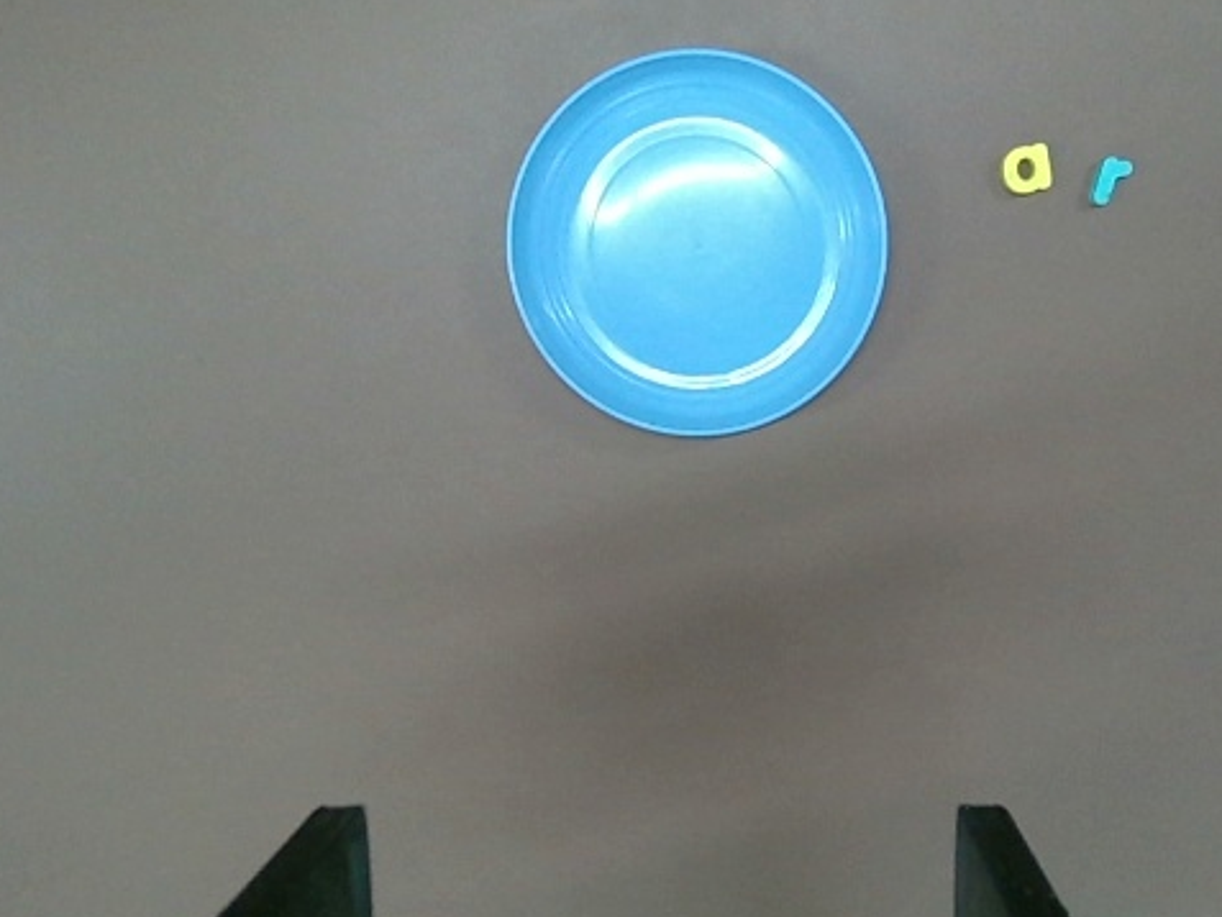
**Before I do anything, I need to know how wide the blue plate is.
a) 104 mm
b) 196 mm**
b)

**What distance is the blue plate from the camera at?
a) 335 mm
b) 1303 mm
c) 829 mm
d) 527 mm**
d)

